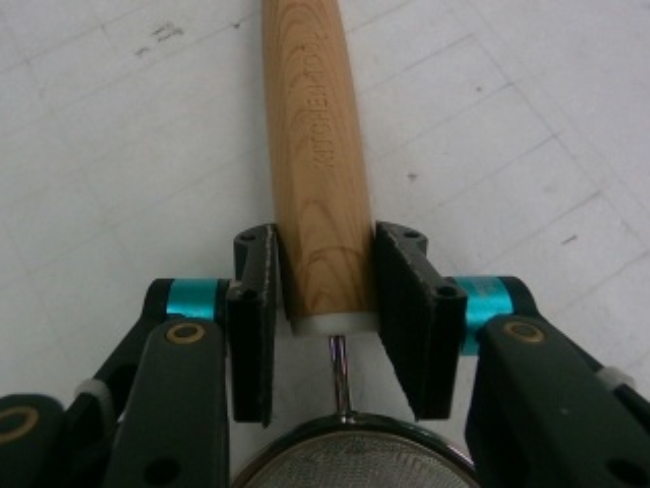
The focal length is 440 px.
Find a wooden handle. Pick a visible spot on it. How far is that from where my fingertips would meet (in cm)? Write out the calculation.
Where the fingertips would meet: at (314, 269), depth ~ 11.2 cm
Wooden handle: at (317, 153), depth ~ 9.1 cm
Forward = object depth - fingertip depth = 9.1 - 11.2 = -2.1 cm
Right of the fingertips ~ -0.1 cm
Down from the fingertips ~ -2.5 cm
Distance = sqrt(forward**2 + right**2 + down**2) = sqrt((-2.1)**2 + (-0.1)**2 + (-2.5)**2) = 3.3 cm
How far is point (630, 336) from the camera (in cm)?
11.1
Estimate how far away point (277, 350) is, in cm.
10.7
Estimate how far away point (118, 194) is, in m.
0.12
